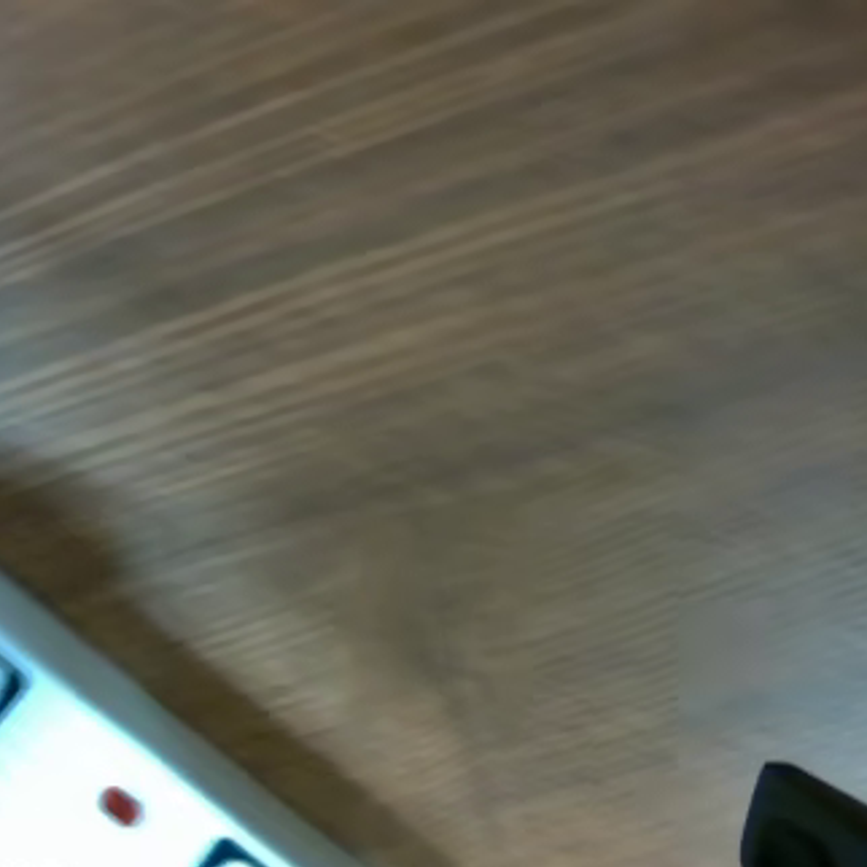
How far should the end effector advance along its axis to be level with the white socket strip?
about 2.6 centimeters
The white socket strip is to the right of the end effector, true?
no
Vertical offset of the white socket strip w.r.t. gripper axis, tool frame.
down: 3.4 centimeters
